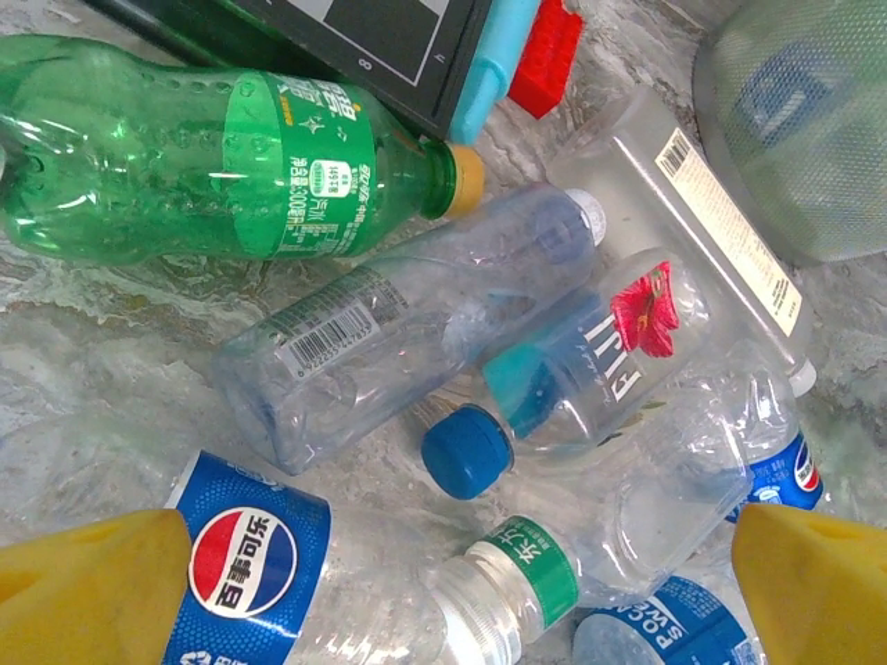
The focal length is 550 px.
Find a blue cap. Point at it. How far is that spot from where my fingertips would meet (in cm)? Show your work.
Where the fingertips would meet: at (457, 537), depth ~ 9.3 cm
Blue cap: at (466, 449), depth ~ 19.5 cm
Ahead = object depth - fingertip depth = 19.5 - 9.3 = 10.2 cm
Right of the fingertips ~ 0.4 cm
Down from the fingertips ~ 0.7 cm
Distance = sqrt(ahead**2 + right**2 + down**2) = sqrt(10.2**2 + 0.4**2 + 0.7**2) = 10.2 cm
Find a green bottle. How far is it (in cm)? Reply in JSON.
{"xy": [133, 160], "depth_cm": 14.0}
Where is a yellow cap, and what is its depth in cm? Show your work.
Pixel: (469, 166)
Opposite edges: (464, 211), (467, 146)
Span in the image = sqrt((467 - 464)**2 + (211 - 146)**2) = 65 px
True span ~ 2.6 cm
Distance from the camera = focal length * true span / span in the image = 550 * 2.6 / 65 = 22.0 cm
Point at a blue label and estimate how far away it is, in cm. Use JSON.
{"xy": [259, 534], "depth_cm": 14.2}
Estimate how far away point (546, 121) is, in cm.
31.1
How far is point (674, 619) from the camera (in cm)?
21.8
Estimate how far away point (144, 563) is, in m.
0.082
